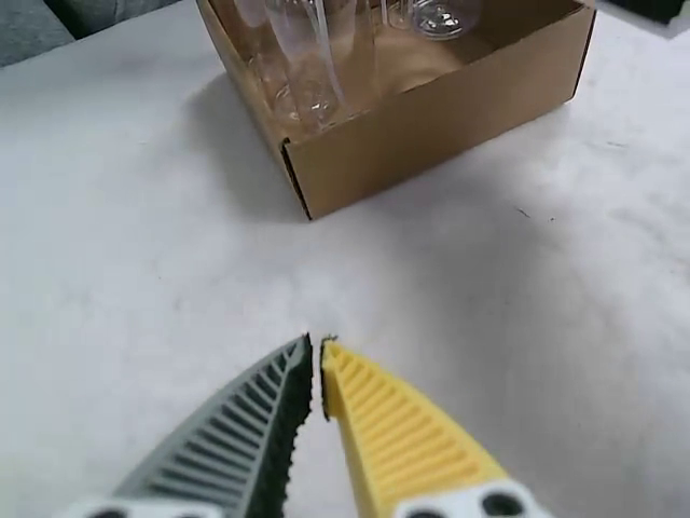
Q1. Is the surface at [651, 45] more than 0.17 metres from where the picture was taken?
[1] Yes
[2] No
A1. [1] Yes

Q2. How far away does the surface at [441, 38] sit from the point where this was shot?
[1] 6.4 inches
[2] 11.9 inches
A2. [2] 11.9 inches

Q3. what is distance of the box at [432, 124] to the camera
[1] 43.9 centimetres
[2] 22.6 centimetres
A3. [2] 22.6 centimetres

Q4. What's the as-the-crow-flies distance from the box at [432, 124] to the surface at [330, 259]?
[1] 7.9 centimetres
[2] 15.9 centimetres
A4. [1] 7.9 centimetres

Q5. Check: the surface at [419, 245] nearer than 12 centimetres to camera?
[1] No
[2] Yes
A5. [1] No

